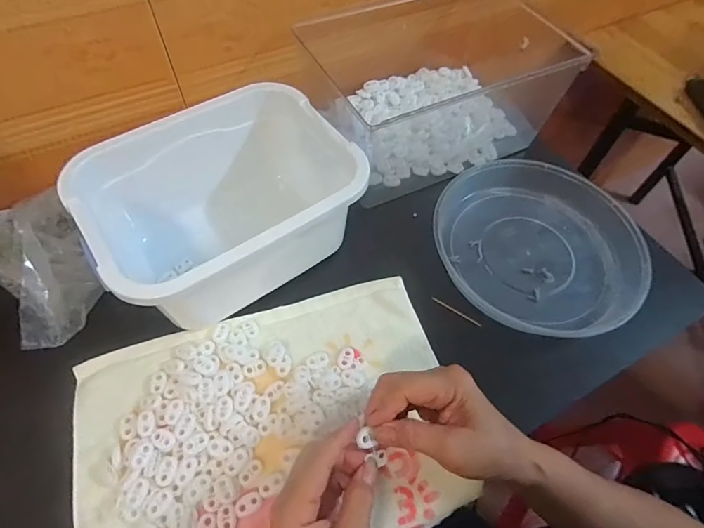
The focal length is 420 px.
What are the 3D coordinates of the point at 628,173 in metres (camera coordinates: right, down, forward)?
(1.058, -0.348, 1.602)

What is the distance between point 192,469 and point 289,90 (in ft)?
1.242

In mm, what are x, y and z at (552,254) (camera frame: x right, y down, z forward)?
(242, -11, 504)

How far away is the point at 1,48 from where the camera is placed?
391 millimetres

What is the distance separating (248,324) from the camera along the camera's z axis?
0.433 metres

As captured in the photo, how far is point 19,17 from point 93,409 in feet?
1.196

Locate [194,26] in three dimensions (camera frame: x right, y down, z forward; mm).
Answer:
(-173, -261, 460)

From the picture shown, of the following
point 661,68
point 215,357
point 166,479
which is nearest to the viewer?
point 166,479

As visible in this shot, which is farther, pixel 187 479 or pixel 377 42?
pixel 377 42

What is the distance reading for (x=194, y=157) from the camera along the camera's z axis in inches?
19.01

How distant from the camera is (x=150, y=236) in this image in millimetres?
482

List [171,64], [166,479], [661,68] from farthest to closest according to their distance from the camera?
1. [661,68]
2. [171,64]
3. [166,479]

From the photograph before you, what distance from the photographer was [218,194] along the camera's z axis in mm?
513

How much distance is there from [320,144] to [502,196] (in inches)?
9.88

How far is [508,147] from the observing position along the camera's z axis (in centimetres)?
59.6

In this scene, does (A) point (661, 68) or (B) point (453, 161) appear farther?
(A) point (661, 68)

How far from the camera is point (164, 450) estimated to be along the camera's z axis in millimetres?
361

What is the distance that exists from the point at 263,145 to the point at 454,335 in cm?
36.7

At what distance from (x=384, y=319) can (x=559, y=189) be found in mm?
296

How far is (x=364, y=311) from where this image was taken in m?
0.447

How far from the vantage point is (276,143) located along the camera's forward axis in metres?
0.518

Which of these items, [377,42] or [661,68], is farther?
[661,68]
